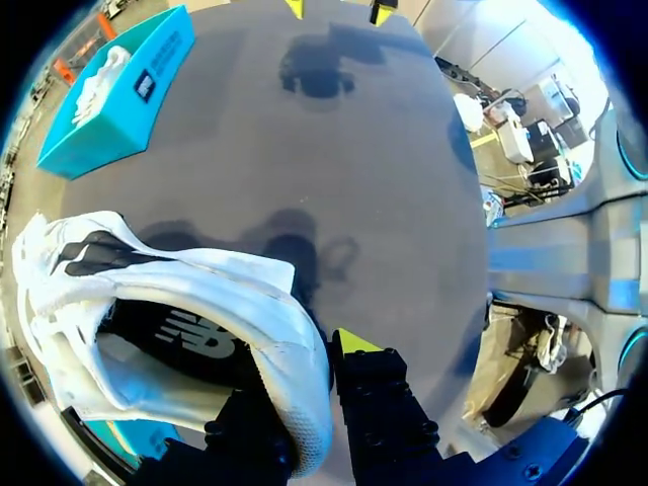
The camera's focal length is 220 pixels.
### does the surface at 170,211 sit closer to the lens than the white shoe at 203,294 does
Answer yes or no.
No.

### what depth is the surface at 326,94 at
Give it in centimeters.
30.4 centimeters.

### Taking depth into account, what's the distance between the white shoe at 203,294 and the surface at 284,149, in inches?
10.7 inches.

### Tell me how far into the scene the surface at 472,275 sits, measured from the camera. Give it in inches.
13.0 inches.

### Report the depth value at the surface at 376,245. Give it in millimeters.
303 millimeters.

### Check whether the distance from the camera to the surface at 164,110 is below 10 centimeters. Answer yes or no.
No.

